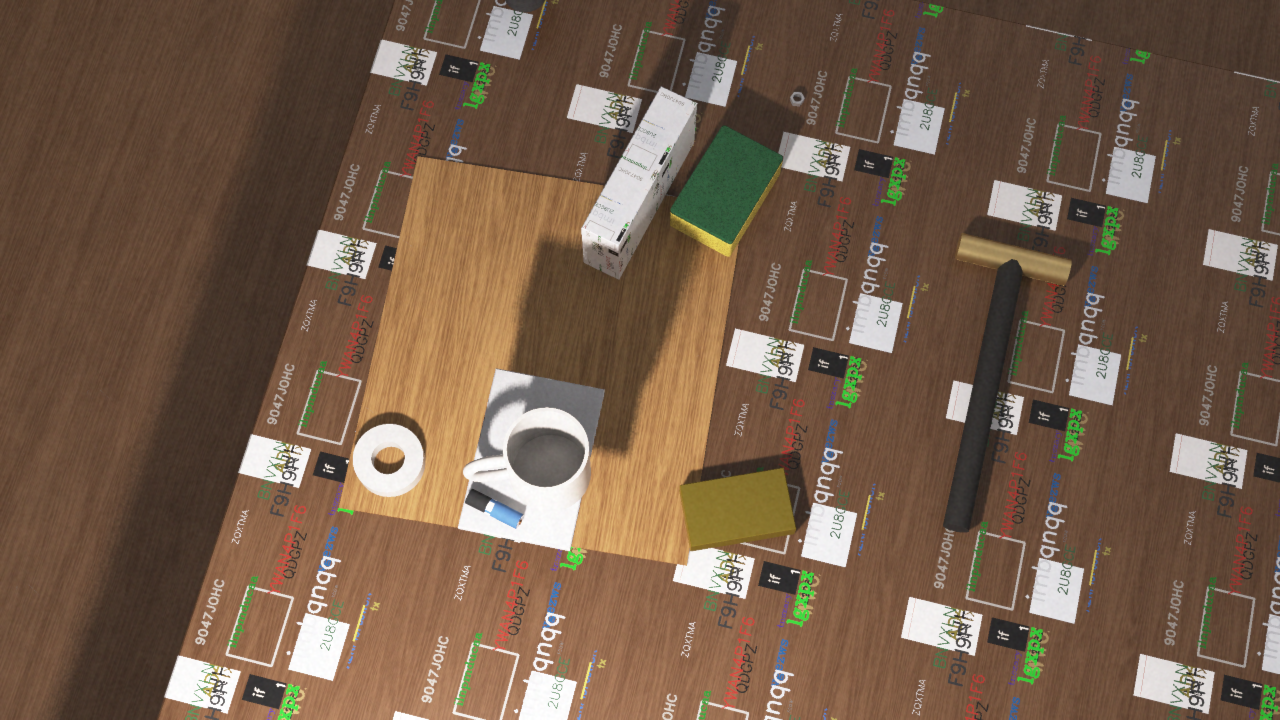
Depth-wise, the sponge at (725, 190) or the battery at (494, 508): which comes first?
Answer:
In the comparison between the sponge at (725, 190) and the battery at (494, 508), the closer to the camera is the battery.
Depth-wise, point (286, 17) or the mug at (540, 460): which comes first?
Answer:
In the comparison between point (286, 17) and the mug at (540, 460), the closer to the camera is the mug at (540, 460).
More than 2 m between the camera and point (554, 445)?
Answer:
no
